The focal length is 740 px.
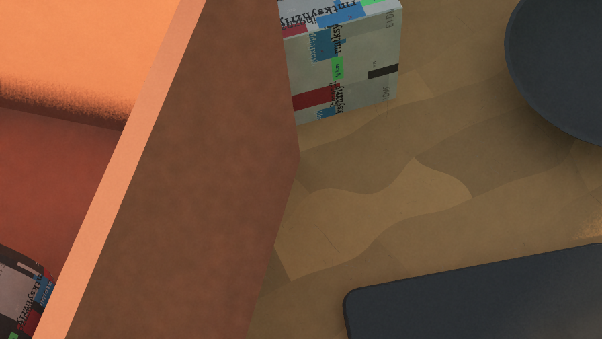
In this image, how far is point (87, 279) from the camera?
20.8 centimetres

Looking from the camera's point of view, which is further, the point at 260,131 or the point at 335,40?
the point at 335,40

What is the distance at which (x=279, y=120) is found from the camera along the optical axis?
39.5 centimetres

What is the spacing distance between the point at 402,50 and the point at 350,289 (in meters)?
0.17

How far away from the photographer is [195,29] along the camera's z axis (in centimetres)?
24.9

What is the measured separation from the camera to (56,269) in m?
0.45

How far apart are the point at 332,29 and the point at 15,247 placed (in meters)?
0.23

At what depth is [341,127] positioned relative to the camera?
48.3cm

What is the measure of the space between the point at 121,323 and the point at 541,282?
0.862 ft

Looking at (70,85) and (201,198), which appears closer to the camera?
(201,198)

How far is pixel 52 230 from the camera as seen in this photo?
459mm

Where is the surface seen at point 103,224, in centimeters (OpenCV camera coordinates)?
(-5.7, 1.6, 21.6)

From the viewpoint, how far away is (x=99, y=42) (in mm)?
400

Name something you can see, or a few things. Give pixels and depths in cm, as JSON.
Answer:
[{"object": "box", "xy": [340, 54], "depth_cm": 43.2}]

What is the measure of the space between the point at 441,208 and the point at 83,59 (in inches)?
8.95

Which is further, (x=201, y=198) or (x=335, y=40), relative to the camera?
(x=335, y=40)

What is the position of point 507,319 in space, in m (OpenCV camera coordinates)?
(0.113, 0.082, 0.407)

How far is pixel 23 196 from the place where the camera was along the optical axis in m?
0.47
